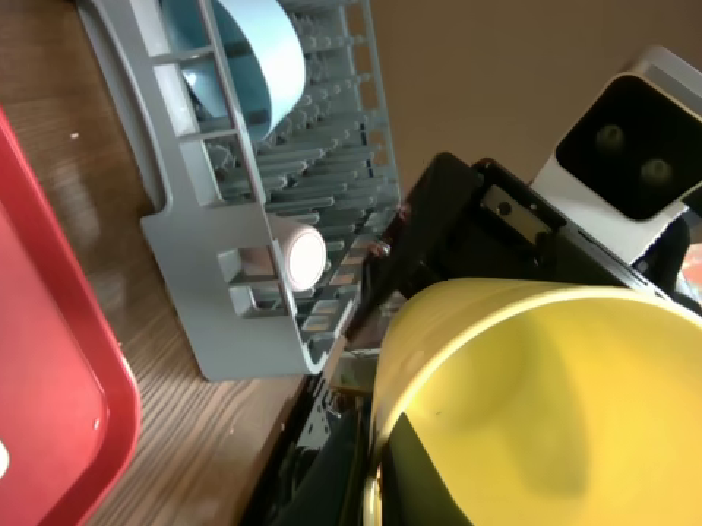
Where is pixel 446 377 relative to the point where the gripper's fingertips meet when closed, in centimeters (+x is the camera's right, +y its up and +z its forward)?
(2.5, -0.1, 5.0)

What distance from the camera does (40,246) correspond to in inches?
11.08

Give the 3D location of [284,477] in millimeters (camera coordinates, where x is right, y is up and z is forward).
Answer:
(-70, -229, 510)

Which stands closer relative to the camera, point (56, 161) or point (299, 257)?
point (56, 161)

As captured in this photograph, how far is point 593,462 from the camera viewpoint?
11.5cm

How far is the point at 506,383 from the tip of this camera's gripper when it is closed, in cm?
5.7

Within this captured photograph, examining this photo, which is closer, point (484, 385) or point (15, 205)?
point (484, 385)

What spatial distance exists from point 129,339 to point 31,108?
162mm

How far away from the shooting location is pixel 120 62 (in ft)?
1.051

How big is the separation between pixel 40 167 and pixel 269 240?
146 mm

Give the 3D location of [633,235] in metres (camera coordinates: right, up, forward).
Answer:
(0.099, 0.009, 0.160)

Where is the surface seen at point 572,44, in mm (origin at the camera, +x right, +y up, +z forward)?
(335, 330, 695)

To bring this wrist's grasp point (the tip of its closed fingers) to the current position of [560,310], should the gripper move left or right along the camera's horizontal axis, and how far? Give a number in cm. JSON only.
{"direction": "right", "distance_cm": 4.5}

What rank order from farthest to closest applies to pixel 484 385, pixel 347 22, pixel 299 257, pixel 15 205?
pixel 347 22
pixel 299 257
pixel 15 205
pixel 484 385

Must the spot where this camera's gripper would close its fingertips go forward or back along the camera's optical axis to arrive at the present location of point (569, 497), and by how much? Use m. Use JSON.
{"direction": "forward", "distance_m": 0.022}

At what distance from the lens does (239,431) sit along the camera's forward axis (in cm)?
47.4

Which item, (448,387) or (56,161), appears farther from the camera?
(56,161)

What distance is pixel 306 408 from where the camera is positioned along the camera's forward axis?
596mm

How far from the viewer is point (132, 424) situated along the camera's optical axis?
1.067 feet

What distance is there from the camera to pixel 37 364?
0.281 m

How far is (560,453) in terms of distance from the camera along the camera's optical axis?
0.396 ft

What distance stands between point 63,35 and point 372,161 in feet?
1.577

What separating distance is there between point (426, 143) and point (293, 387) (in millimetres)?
445

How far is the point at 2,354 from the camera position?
26.3 centimetres

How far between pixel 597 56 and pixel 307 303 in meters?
0.574

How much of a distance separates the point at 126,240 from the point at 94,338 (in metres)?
0.080

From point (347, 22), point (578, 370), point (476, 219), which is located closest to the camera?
point (578, 370)
